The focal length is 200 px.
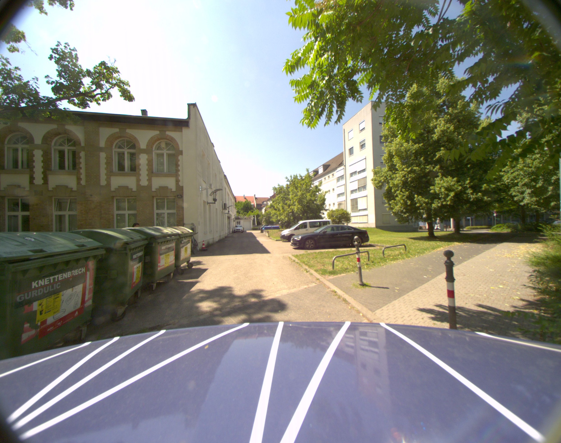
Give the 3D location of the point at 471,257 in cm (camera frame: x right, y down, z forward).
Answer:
(766, 135, 795)

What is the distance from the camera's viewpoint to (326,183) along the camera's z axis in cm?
4398

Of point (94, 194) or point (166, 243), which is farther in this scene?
point (94, 194)

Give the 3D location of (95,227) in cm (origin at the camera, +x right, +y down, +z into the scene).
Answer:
(-1020, 23, 1079)

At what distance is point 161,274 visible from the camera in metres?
4.65

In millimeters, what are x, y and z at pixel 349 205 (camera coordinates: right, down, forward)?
(12453, -3380, 36000)

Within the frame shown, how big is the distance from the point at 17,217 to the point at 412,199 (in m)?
26.1

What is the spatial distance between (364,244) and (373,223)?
2146 centimetres

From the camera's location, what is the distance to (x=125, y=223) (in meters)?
11.4

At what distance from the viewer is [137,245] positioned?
396cm

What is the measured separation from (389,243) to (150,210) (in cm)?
1506

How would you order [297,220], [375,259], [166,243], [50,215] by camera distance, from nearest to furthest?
1. [166,243]
2. [375,259]
3. [50,215]
4. [297,220]

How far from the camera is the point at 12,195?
10.2 m

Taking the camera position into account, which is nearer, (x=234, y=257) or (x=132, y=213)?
(x=234, y=257)

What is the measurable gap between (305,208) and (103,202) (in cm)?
1948

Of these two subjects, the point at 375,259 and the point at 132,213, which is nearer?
the point at 375,259

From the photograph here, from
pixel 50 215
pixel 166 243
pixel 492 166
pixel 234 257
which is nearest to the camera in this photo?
pixel 492 166

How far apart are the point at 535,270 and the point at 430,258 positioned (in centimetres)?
501

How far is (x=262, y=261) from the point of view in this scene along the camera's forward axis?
8489 millimetres

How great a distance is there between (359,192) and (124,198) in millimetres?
31759

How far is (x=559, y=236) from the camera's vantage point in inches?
125

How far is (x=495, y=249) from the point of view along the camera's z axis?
31.7ft

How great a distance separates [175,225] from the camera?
11838 millimetres
